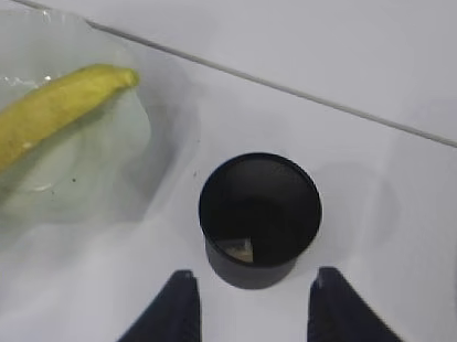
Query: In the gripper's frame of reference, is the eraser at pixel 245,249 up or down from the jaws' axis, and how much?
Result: down: 0.165 m
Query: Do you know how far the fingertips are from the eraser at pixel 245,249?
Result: approx. 0.317 m
